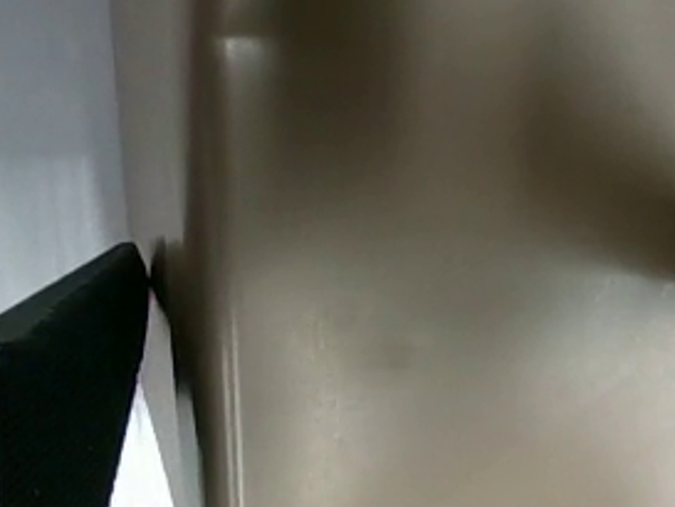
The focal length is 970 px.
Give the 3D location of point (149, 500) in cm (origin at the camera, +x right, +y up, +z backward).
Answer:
(-4.0, -5.3, -22.3)

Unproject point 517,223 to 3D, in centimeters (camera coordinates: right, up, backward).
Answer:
(2.3, 0.4, -12.3)

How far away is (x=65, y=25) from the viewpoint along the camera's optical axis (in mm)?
154

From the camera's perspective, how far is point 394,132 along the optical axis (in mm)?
110

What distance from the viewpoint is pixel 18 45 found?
6.04 inches

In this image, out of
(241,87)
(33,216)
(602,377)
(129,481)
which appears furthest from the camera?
(129,481)

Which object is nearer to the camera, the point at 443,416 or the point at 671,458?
the point at 443,416

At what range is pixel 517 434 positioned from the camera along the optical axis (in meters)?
0.147

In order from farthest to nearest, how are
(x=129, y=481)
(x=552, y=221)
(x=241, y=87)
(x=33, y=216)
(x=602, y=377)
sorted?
(x=129, y=481), (x=33, y=216), (x=602, y=377), (x=552, y=221), (x=241, y=87)

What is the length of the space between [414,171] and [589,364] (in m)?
0.049

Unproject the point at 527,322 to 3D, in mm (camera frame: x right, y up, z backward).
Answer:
(26, -10, -134)

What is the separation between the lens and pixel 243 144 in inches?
4.18

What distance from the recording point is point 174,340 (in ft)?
0.447

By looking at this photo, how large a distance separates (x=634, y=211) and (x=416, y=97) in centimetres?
3.9

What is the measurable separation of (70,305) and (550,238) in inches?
2.41

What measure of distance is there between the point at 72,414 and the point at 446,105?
59 mm

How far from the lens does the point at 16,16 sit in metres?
0.151

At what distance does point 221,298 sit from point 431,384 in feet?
0.112

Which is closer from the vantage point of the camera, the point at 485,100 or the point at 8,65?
the point at 485,100

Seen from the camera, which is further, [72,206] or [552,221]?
[72,206]

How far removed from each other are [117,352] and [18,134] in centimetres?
4.4

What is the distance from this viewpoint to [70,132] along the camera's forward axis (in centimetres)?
16.4

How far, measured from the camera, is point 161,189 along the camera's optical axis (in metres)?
0.128
